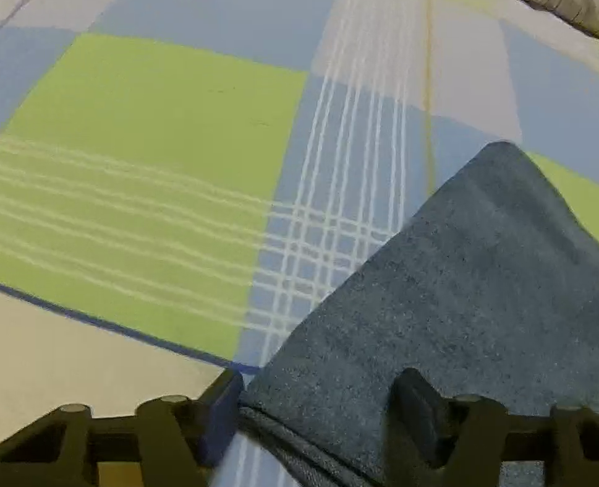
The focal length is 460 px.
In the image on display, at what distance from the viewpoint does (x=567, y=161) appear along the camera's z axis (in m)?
0.265

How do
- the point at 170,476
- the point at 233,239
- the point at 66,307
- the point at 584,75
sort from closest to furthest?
the point at 170,476 < the point at 66,307 < the point at 233,239 < the point at 584,75

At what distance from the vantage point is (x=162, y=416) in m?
0.097

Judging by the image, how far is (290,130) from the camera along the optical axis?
22.5 centimetres

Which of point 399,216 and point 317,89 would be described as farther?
point 317,89

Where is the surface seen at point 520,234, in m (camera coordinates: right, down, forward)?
(0.106, -0.006, 0.210)

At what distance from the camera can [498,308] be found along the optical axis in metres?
0.184

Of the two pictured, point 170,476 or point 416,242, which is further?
point 416,242

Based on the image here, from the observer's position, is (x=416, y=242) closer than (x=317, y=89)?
Yes

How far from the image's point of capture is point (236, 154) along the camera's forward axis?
21.0 centimetres

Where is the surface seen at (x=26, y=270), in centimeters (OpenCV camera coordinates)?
(-10.5, 0.9, 16.0)

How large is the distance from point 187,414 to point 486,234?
0.157 metres

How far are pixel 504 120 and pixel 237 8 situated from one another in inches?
7.18

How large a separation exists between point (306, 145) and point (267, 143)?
1.9 cm

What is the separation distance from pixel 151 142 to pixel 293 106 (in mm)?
74

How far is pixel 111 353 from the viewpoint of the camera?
151 millimetres

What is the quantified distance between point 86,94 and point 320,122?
0.396 feet

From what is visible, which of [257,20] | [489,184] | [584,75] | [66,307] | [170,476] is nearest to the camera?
[170,476]

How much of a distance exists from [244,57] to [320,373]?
0.586 feet

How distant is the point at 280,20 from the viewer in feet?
0.901

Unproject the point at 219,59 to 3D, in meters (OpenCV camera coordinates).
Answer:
(-0.045, -0.101, 0.244)

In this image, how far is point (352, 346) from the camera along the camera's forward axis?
16.3 centimetres

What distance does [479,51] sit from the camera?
12.17 inches
